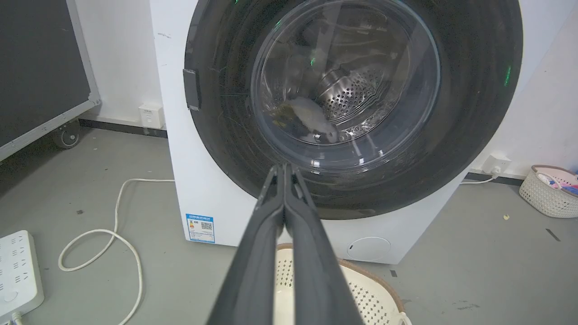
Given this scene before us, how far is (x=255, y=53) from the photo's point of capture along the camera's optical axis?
34.7cm

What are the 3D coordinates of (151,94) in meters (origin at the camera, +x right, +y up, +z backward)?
(-0.601, 0.279, -0.962)

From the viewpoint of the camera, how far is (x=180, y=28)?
0.321 m

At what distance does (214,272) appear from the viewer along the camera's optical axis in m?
0.573

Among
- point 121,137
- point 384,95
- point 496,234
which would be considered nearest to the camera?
point 384,95

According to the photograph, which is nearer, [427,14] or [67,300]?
[427,14]

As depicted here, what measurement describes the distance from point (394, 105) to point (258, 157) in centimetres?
27.2

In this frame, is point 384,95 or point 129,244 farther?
point 129,244

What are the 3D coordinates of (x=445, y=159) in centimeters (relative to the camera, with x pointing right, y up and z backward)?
(27.0, -0.3, -37.2)

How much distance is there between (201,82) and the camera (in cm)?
34.0

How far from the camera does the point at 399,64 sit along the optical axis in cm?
36.5

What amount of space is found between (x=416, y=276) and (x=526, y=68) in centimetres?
58.9

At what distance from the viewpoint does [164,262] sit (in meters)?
0.575

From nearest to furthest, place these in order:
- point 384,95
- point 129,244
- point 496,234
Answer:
1. point 384,95
2. point 129,244
3. point 496,234

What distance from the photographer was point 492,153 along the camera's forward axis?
3.405 ft

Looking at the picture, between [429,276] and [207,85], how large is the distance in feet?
2.577

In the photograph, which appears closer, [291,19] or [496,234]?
[291,19]

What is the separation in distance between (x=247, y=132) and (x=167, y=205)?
1.689 ft

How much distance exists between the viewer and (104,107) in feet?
3.302

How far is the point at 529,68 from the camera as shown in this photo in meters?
0.328

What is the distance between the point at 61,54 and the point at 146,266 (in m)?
0.825

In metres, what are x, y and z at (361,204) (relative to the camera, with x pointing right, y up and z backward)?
(0.144, -0.093, -0.436)

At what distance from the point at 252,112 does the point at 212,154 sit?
106 millimetres
